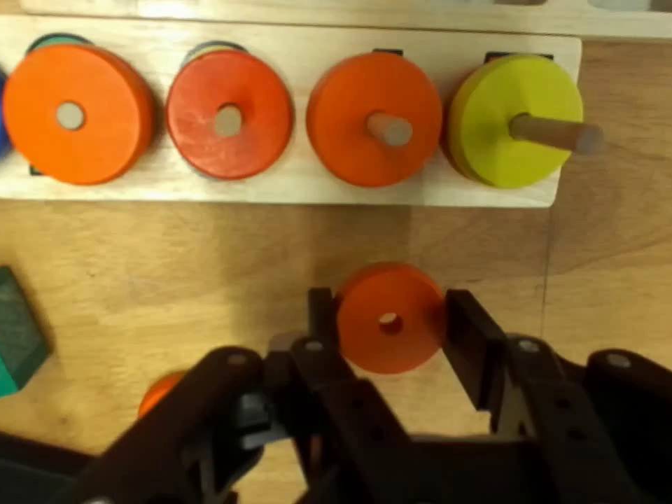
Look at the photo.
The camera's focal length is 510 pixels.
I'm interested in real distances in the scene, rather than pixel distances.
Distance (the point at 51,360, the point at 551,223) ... 19 cm
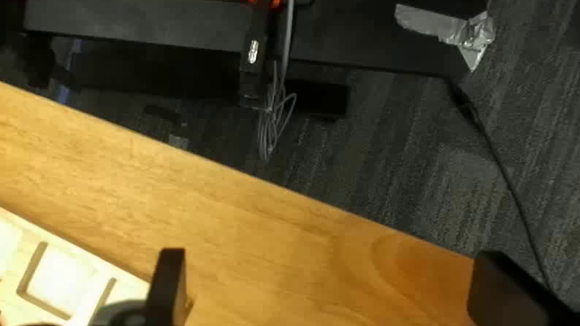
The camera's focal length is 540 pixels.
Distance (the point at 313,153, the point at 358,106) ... 14 cm
